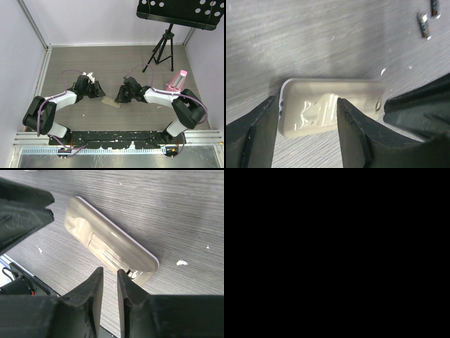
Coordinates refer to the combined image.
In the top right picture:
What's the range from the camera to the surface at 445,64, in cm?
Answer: The camera is 40.6 cm from the surface at 445,64.
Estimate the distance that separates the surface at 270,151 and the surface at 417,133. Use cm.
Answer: Looks like 14.0 cm.
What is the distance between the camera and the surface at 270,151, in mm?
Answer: 120 mm or so.
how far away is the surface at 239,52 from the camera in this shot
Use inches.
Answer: Close to 5.6 in.
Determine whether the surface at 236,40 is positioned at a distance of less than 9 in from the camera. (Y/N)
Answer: Y
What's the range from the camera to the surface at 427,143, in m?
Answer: I'd say 0.044 m.
